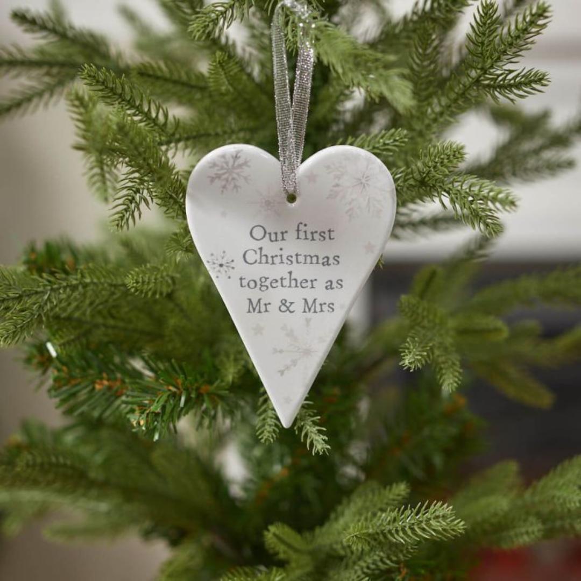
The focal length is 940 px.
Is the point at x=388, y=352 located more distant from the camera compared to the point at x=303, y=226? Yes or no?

Yes.

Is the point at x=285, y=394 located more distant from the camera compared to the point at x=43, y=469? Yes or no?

No.

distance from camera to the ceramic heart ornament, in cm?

About 33.4 cm.

